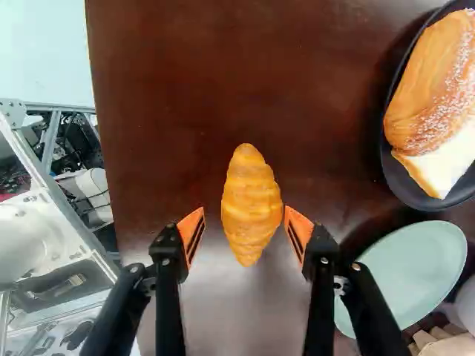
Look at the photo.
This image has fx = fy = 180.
[request] How broad is the croissant? Answer in mm. Just the number.
[reply] 66
